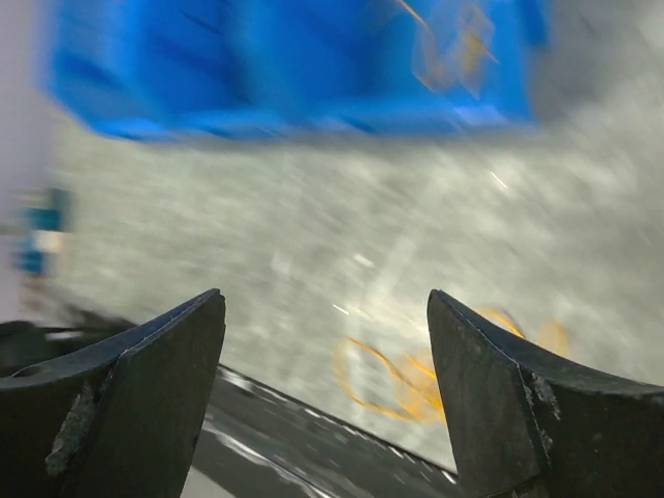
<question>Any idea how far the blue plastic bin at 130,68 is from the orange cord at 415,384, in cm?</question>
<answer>33.4 centimetres</answer>
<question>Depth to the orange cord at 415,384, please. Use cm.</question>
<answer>30.0 centimetres</answer>
